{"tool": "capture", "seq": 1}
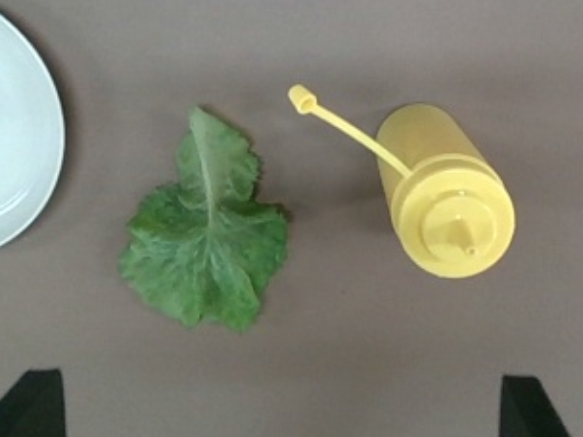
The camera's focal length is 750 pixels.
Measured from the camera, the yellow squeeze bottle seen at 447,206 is 14.8 in away.
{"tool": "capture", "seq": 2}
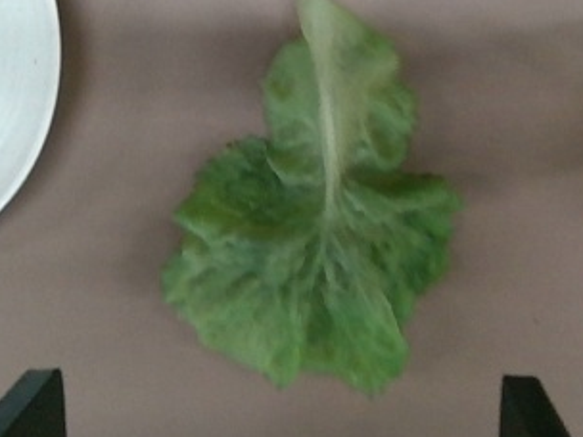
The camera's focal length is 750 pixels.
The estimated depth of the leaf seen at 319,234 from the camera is 11.8 in.
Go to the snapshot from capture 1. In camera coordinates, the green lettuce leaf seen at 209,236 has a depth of 21.1 in.
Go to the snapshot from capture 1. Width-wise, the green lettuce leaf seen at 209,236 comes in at 4.4 in.
